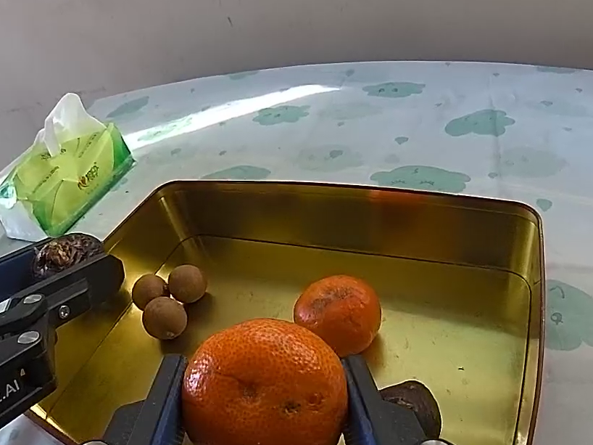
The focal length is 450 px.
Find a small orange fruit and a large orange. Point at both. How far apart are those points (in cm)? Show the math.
Small orange fruit: at (340, 308), depth ≈ 20.0 cm
Large orange: at (264, 386), depth ≈ 9.7 cm
Gap in the image plane ≈ 3.5 cm
Depth gap = 20.0 - 9.7 = 10.3 cm
Total distance = √(gap in the image plane² + depth gap²) = √(3.5² + 10.3²) = 10.9 cm
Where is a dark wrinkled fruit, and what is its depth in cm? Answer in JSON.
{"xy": [54, 255], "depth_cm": 17.6}
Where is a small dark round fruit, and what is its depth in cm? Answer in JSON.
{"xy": [429, 409], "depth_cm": 16.2}
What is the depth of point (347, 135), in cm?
38.9
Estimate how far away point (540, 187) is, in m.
0.269
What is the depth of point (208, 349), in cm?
10.6
